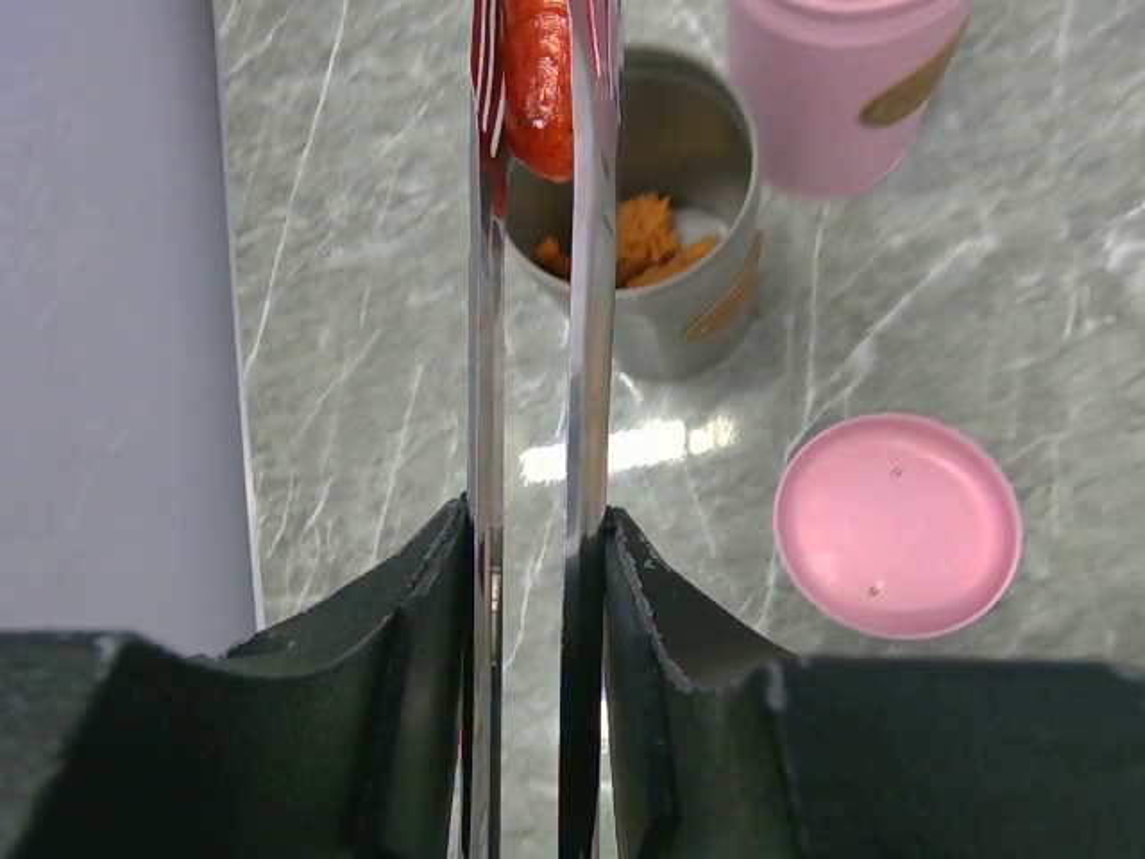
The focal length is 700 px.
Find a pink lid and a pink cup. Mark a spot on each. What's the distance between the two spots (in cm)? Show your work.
Pink lid: at (897, 510), depth ≈ 36.2 cm
Pink cup: at (836, 79), depth ≈ 29.2 cm
Difference in the image plane ≈ 19.8 cm
Depth difference = 36.2 − 29.2 = 7.0 cm
Distance = √(difference in the image plane² + depth difference²) = √(19.8² + 7.0²) = 21.0 cm
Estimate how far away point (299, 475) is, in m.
0.461
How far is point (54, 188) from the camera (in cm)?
40.3
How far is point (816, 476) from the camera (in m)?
0.373
